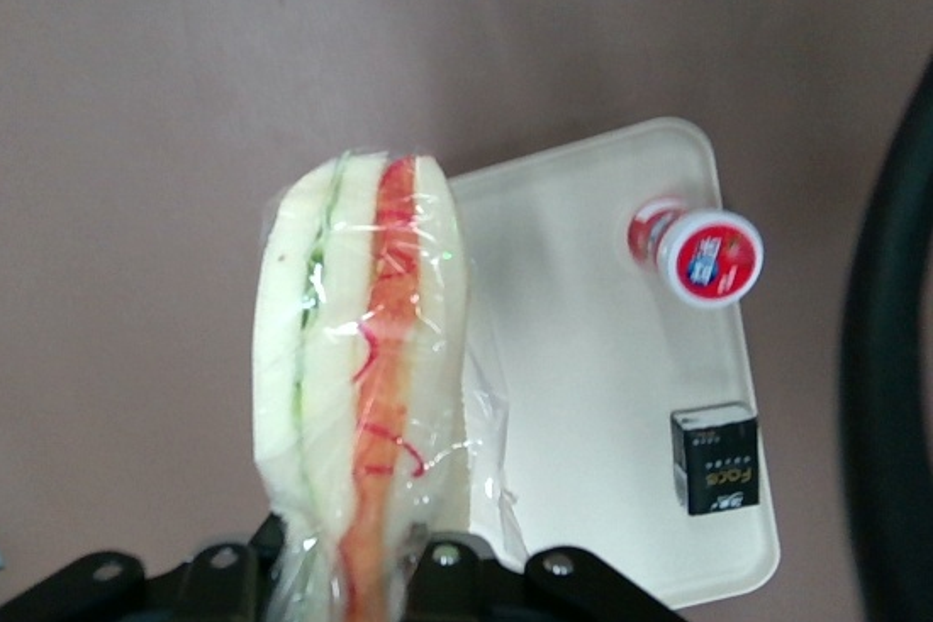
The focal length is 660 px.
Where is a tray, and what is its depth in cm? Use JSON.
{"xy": [603, 351], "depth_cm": 47.3}
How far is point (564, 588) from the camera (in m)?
0.099
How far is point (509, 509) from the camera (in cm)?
50.1
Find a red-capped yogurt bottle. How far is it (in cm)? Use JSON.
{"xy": [704, 253], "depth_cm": 37.0}
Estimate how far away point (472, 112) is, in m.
0.433
